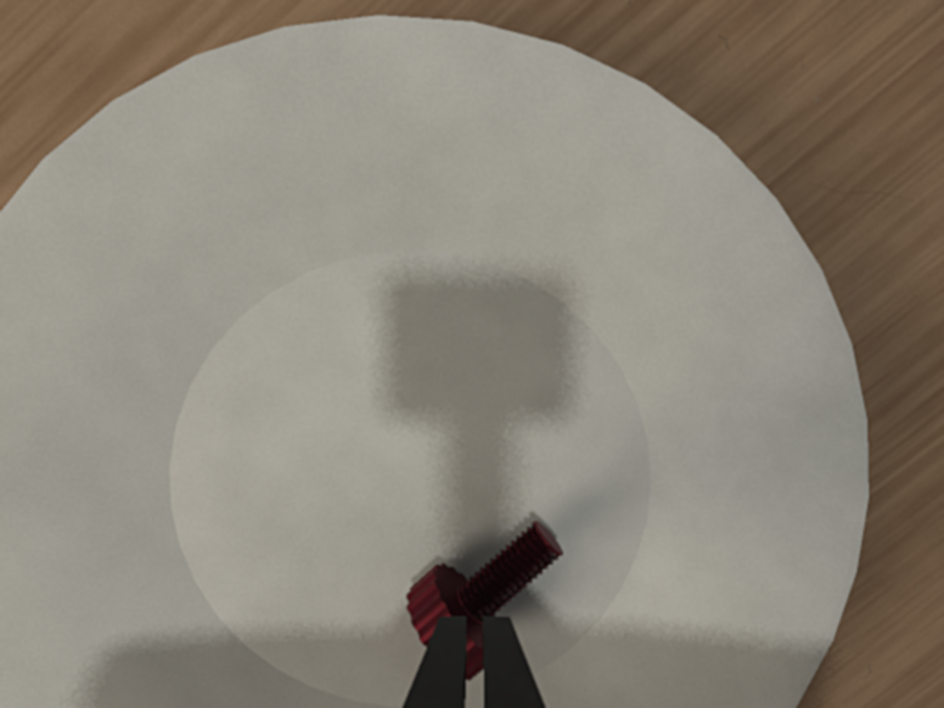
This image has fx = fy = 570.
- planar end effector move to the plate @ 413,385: left: 0.02 metres and up: 0.04 metres
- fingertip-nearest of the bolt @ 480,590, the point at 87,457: the bolt @ 480,590
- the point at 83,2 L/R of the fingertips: left
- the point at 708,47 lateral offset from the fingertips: right: 0.06 metres
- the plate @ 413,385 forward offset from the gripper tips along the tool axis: 0.05 metres
